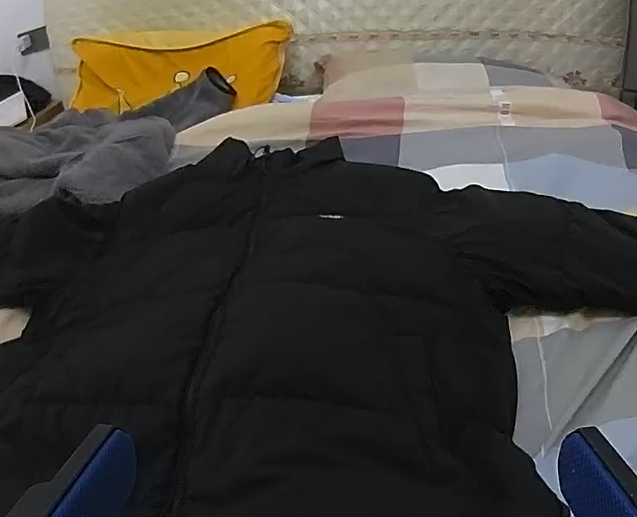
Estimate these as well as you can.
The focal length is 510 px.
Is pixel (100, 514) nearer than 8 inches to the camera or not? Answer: yes
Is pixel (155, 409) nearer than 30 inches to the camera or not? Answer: yes
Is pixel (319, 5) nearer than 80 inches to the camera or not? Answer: yes
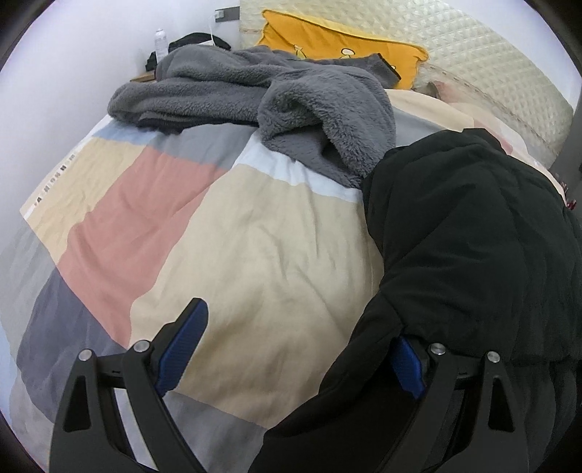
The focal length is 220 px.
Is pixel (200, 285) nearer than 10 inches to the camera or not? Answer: yes
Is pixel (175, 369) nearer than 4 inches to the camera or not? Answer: yes
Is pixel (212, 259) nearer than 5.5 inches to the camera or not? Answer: no
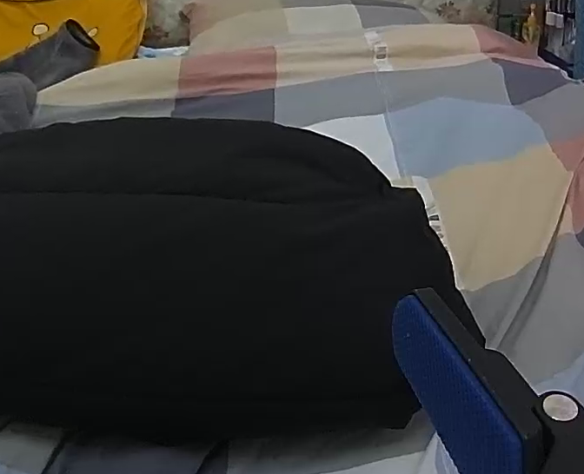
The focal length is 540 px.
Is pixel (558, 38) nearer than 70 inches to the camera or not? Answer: yes
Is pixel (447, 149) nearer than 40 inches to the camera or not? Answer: yes
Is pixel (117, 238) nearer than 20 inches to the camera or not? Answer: yes
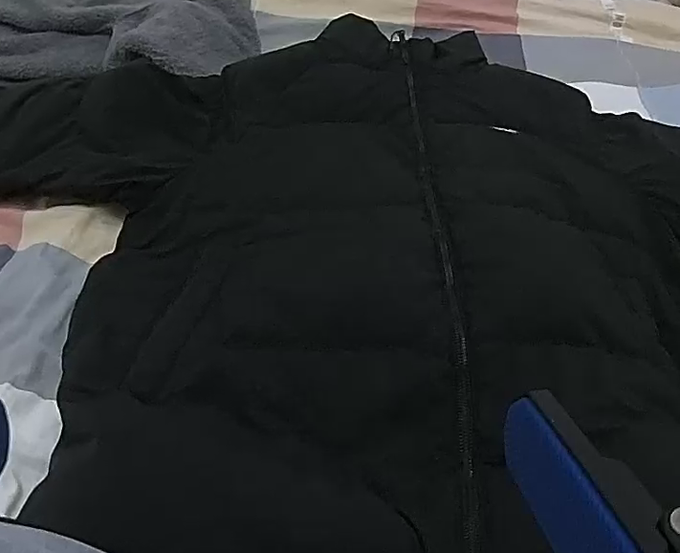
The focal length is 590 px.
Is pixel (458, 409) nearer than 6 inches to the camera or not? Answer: no
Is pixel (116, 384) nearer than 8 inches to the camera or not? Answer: no
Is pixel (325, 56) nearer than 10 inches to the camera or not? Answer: no
